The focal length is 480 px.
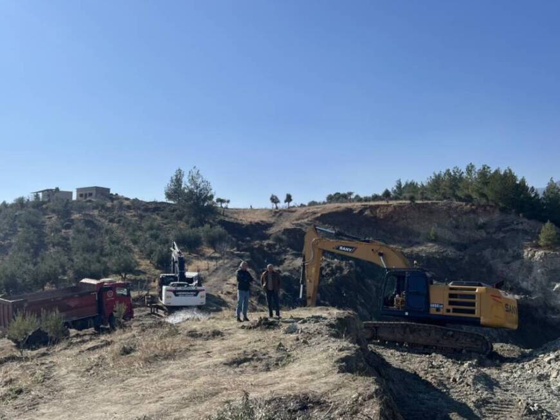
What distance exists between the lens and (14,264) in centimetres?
2719

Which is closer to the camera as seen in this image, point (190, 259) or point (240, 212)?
point (190, 259)

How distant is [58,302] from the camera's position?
17.2m

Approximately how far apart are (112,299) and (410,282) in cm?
1154

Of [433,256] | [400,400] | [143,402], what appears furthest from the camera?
[433,256]

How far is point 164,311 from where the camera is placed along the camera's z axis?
1999 cm

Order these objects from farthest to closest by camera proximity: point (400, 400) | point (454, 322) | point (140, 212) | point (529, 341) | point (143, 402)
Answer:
point (140, 212) > point (529, 341) > point (454, 322) > point (400, 400) > point (143, 402)

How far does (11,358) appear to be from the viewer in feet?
38.2

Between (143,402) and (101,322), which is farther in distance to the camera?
(101,322)

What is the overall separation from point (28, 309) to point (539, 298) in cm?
3186

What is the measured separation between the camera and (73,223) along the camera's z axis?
4162cm

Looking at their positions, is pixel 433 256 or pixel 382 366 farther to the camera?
pixel 433 256

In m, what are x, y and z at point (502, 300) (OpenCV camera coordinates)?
(6.95, 2.85, 15.50)

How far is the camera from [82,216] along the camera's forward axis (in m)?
44.2

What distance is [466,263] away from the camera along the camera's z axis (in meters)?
38.0

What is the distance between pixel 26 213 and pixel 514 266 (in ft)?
133

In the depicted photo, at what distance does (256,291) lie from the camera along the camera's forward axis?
28.0 meters

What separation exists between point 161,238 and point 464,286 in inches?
992

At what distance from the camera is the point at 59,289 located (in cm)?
1907

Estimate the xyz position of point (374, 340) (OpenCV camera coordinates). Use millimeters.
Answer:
(3095, 4270, 15943)

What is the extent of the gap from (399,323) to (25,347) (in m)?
12.1

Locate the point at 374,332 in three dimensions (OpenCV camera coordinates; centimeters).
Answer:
(305, 399, 1582)

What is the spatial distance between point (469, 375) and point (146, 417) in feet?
26.3
